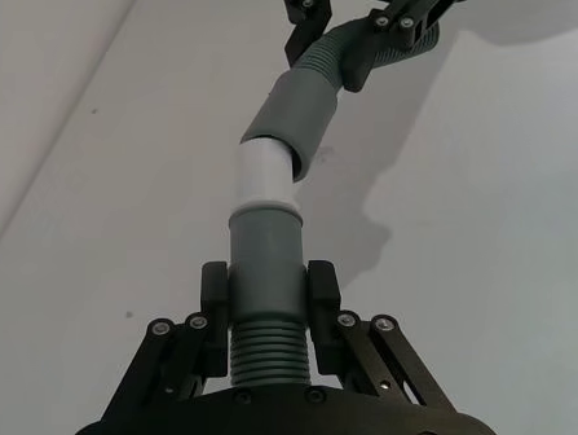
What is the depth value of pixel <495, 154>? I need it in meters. About 0.345 meters from the camera.
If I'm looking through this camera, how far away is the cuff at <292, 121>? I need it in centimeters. 19.4 centimeters or so.
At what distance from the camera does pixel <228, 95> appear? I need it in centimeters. Looks like 49.5 centimeters.
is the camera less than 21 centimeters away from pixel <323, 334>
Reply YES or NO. YES
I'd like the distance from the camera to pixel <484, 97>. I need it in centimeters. About 38.2 centimeters from the camera.
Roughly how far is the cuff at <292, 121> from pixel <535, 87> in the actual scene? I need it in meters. Roughly 0.255 meters.
